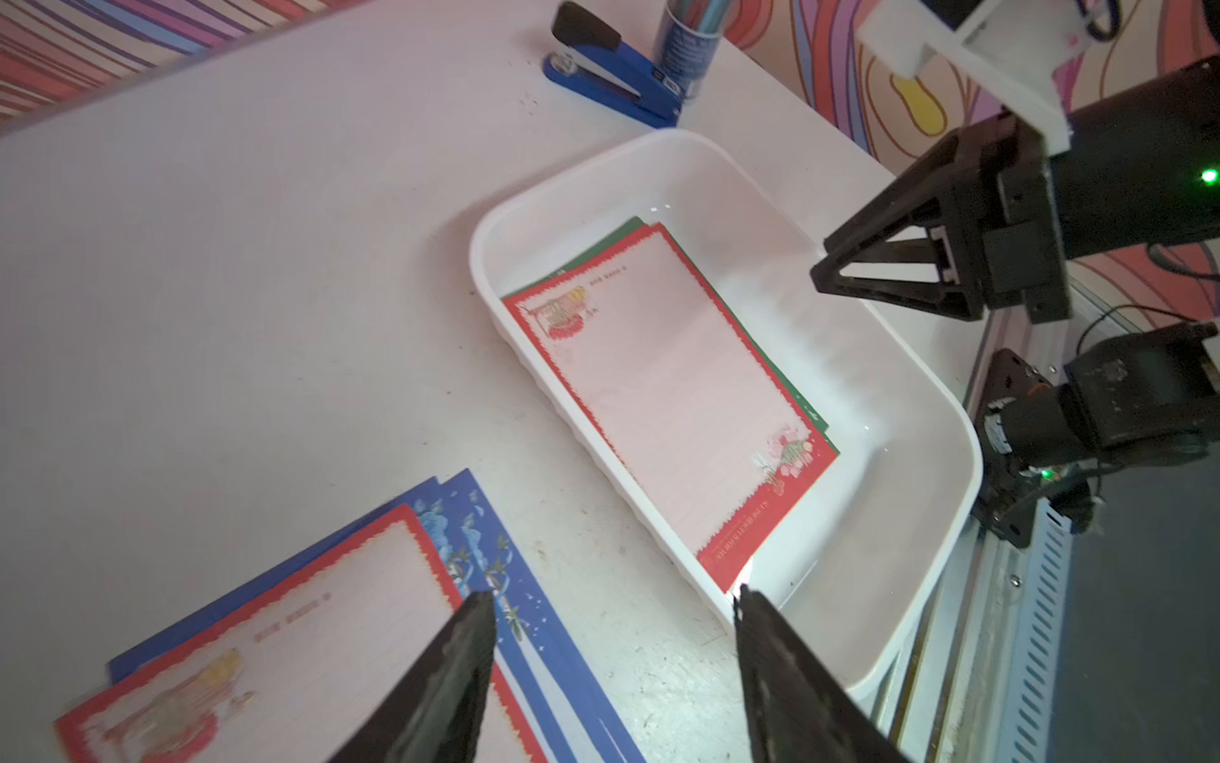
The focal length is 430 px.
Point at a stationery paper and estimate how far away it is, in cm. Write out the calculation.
Pixel: (713, 433)
Edge pixels: (582, 257), (781, 519)
Size in pixels = √((781 - 582)² + (519 - 257)²) = 329 px
Real size ≈ 25.5 cm
Depth = focal length · real size / size in pixels = 430 · 25.5 / 329 = 33.3 cm
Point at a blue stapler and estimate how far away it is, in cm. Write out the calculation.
Pixel: (599, 67)
Edge pixels: (554, 37), (682, 101)
Size in pixels = √((682 - 554)² + (101 - 37)²) = 143 px
Real size ≈ 14.3 cm
Depth = focal length · real size / size in pixels = 430 · 14.3 / 143 = 43.0 cm
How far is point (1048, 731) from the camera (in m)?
0.318
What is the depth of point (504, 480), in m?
0.290
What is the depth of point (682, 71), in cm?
46.2
